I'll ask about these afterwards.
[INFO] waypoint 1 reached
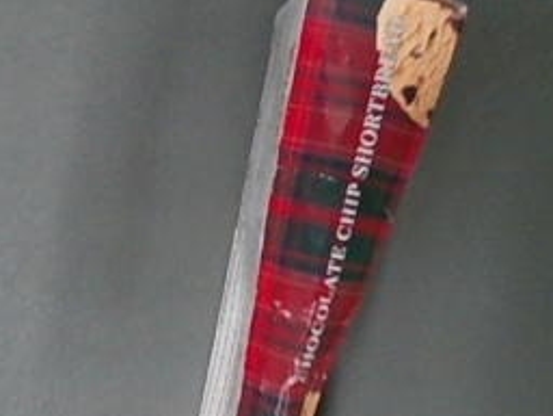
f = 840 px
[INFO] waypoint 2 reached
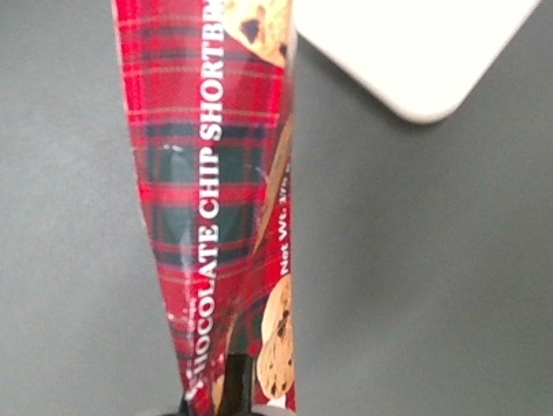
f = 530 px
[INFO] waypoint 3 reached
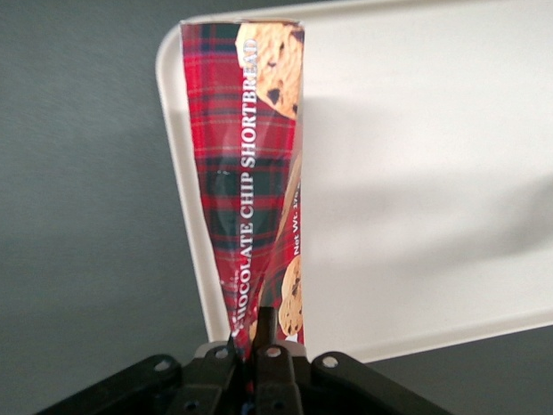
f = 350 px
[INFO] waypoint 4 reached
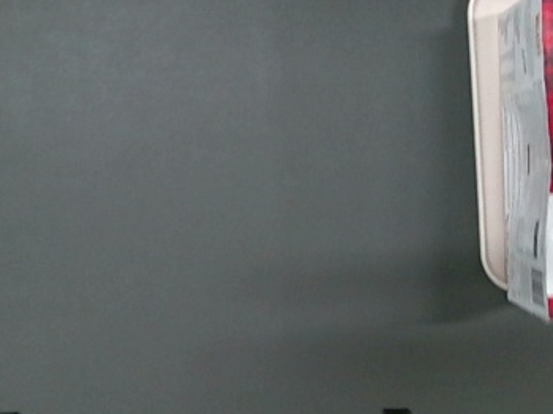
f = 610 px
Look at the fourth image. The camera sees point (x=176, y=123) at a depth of 508 millimeters.
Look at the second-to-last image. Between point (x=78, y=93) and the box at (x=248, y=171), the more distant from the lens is point (x=78, y=93).
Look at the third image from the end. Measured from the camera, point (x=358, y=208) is 404 millimeters away.
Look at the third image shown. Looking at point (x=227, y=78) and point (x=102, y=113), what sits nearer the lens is point (x=227, y=78).
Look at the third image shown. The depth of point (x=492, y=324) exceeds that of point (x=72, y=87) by 61 millimeters.
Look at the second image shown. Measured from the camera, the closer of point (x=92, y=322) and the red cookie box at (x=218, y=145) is the red cookie box at (x=218, y=145).
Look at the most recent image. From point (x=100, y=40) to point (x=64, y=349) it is 267 millimeters.
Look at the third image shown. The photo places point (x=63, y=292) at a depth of 247 millimeters.
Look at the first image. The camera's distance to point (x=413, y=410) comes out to 308 millimeters.
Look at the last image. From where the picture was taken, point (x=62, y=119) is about 504 millimeters away.
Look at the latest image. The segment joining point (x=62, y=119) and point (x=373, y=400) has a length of 361 millimeters.
